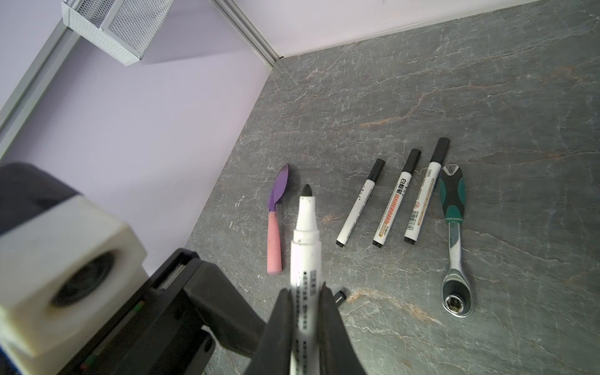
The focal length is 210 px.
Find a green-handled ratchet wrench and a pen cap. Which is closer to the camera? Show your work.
Green-handled ratchet wrench: at (457, 301), depth ≈ 19.9 cm
Pen cap: at (380, 163), depth ≈ 32.1 cm
Compare the depths: 19.9 < 32.1
Closer to the camera: green-handled ratchet wrench
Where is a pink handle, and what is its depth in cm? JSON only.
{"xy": [273, 244], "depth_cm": 37.3}
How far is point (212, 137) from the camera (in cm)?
61.4
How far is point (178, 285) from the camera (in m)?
0.11
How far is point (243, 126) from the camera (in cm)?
67.2
